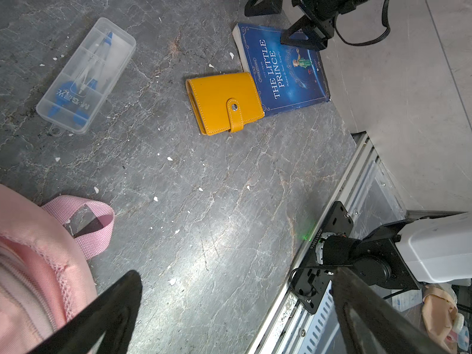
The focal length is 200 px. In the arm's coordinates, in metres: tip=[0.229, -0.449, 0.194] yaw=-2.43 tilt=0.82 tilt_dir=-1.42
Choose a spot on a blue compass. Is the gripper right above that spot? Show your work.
Blue compass: at (86, 76)
Going straight down, the gripper lands at: (164, 241)
Error right in the image ≈ -0.094 m
Error up in the image ≈ 0.165 m
Image right, in the arm's axes = (cos(yaw), sin(yaw)) = (cos(-2.43), sin(-2.43)) = (-0.757, -0.653)
Image up, in the arm's axes = (-sin(yaw), cos(yaw)) = (0.653, -0.757)
Move = error right × image right + error up × image up = -0.094 × (-0.757, -0.653) + 0.165 × (0.653, -0.757) = (0.179, -0.064) m
Goal = tip + move = (0.229, -0.449) + (0.179, -0.064) = (0.408, -0.513) m
Distance to move = √(0.179² + (-0.064)²) = 0.190 m
Lined up (within 0.02 m)? 0.190 ≥ 0.02, so no
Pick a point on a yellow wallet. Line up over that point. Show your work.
Yellow wallet: at (224, 102)
Going straight down, the gripper lands at: (164, 241)
Error right in the image ≈ 0.068 m
Error up in the image ≈ 0.180 m
Image right, in the arm's axes = (cos(yaw), sin(yaw)) = (cos(-2.43), sin(-2.43)) = (-0.757, -0.653)
Image up, in the arm's axes = (-sin(yaw), cos(yaw)) = (0.653, -0.757)
Move = error right × image right + error up × image up = 0.068 × (-0.757, -0.653) + 0.180 × (0.653, -0.757) = (0.066, -0.181) m
Goal = tip + move = (0.229, -0.449) + (0.066, -0.181) = (0.295, -0.630) m
Distance to move = √(0.066² + (-0.181)²) = 0.193 m
Lined up to begin with (within 0.02 m)? 0.193 ≥ 0.02, so no
